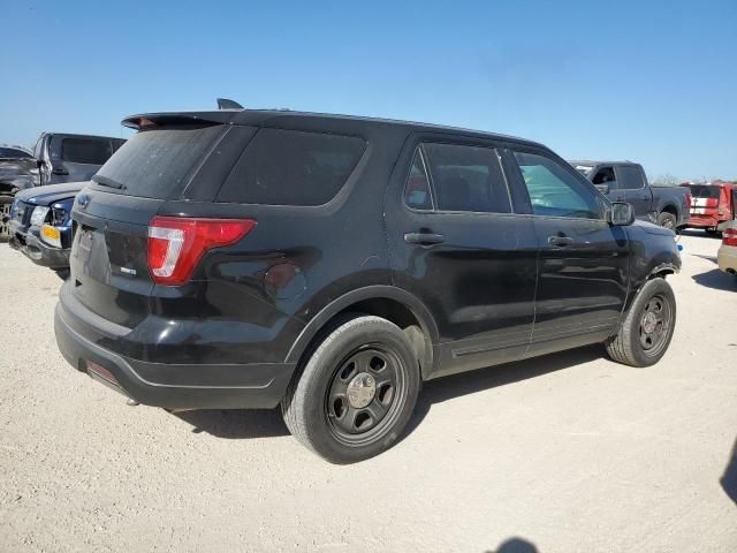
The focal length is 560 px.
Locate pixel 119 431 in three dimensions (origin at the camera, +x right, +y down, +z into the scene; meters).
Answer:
(-1.48, 0.92, 3.36)

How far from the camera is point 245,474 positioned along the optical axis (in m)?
3.00

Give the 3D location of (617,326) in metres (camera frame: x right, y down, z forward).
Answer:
(2.08, 0.42, 4.71)

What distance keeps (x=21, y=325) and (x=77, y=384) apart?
174 centimetres

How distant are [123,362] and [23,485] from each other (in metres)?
0.85

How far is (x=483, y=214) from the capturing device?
3598 millimetres

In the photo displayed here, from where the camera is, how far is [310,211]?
2850 millimetres

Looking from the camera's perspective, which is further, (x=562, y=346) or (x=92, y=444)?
(x=562, y=346)

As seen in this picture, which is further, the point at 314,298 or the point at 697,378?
the point at 697,378

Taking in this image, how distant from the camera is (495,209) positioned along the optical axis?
12.2 ft

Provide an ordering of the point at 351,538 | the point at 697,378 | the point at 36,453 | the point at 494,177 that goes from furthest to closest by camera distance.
the point at 697,378, the point at 494,177, the point at 36,453, the point at 351,538

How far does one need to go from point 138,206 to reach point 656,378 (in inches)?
167

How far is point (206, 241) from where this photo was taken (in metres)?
2.54

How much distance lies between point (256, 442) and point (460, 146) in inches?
87.8

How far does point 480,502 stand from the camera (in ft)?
9.27

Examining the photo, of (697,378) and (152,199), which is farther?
(697,378)

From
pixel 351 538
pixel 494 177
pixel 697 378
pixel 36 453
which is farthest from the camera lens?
pixel 697 378

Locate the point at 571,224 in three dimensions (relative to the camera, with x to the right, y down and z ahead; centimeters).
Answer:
(150, -39, 415)

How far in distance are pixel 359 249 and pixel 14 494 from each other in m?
2.04

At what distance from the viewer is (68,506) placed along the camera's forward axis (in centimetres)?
264

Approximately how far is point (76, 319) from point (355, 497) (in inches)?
67.3

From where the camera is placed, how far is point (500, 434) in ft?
11.7

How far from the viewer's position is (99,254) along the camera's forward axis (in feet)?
9.50
